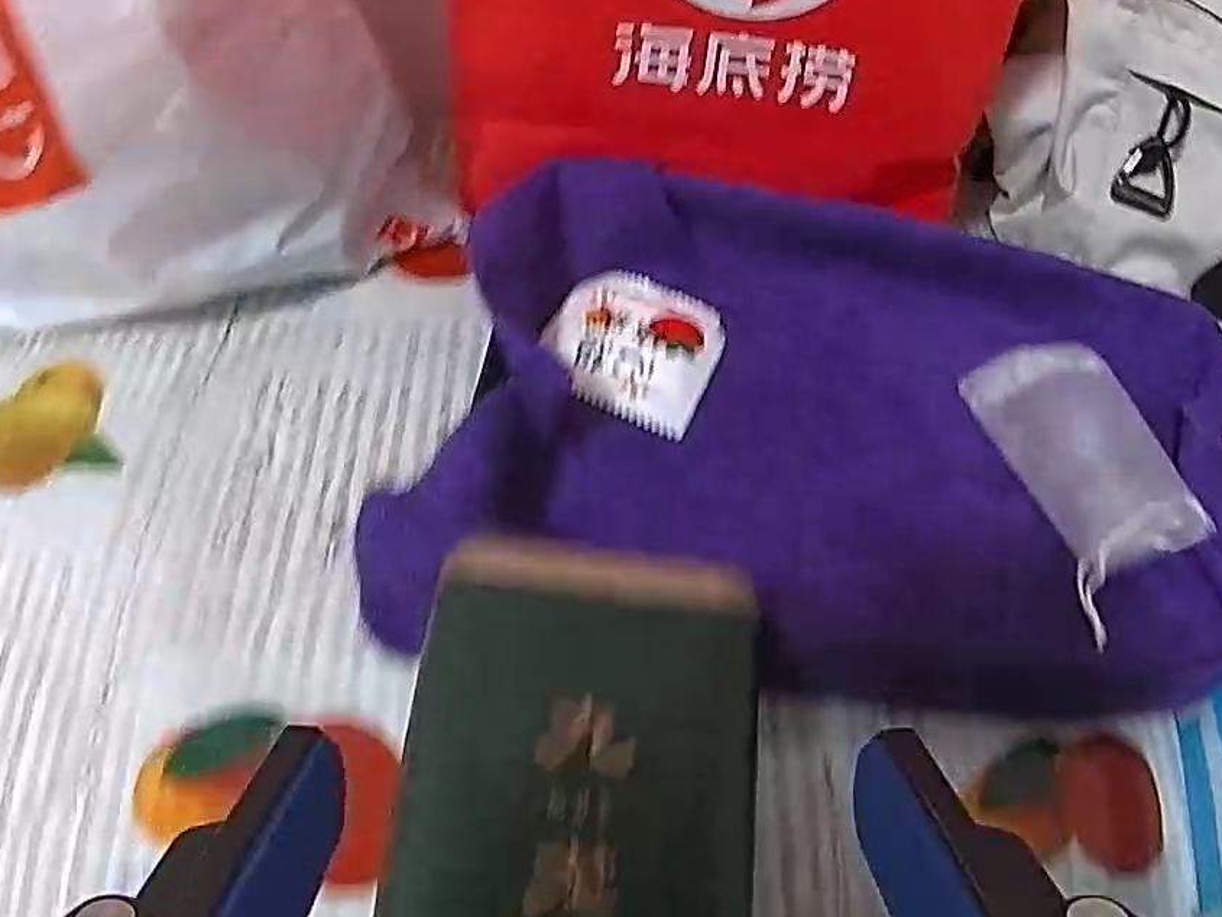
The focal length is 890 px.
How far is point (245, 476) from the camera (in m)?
0.297
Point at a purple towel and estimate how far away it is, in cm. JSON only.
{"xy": [845, 447], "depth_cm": 32.2}
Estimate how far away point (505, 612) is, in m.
0.206
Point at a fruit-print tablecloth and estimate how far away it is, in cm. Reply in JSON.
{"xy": [36, 694], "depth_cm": 24.0}
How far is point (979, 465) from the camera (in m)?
0.324
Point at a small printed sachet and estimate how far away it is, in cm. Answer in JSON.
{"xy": [637, 352], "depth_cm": 33.3}
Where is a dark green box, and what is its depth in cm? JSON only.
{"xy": [573, 807], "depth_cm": 17.9}
